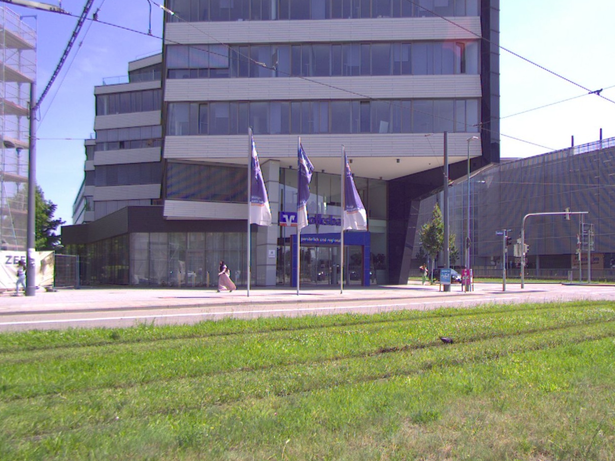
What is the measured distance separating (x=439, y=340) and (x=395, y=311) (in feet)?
15.8

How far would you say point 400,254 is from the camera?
38242 millimetres

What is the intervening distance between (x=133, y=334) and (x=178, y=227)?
26416 millimetres

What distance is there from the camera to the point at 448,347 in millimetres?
7913

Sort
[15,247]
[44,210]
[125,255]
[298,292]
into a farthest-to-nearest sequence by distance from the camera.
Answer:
[44,210]
[125,255]
[15,247]
[298,292]

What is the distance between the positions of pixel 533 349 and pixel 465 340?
178cm

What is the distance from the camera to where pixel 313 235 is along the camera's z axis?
3420 cm

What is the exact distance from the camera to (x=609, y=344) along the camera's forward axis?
7.51 m

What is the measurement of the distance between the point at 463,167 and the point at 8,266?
26599mm

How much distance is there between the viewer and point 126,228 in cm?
3586

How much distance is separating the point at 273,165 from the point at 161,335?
957 inches

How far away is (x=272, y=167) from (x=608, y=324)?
25.3 m

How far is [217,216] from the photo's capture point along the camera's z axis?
35.4m

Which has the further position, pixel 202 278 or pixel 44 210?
pixel 44 210

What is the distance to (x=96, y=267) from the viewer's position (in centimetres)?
4625

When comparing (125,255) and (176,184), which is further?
(125,255)

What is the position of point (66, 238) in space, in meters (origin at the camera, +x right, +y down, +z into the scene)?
(-24.48, 0.86, 51.72)

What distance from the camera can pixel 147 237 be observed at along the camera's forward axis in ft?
119

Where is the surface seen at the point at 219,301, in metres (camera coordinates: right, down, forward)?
(-3.09, 2.42, 17.41)

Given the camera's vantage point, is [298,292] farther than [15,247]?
No

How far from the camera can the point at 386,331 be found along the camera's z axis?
30.6 ft

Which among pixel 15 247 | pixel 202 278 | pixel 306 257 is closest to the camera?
pixel 15 247

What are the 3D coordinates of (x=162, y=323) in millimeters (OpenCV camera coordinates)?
(-3192, 1993, 10954)
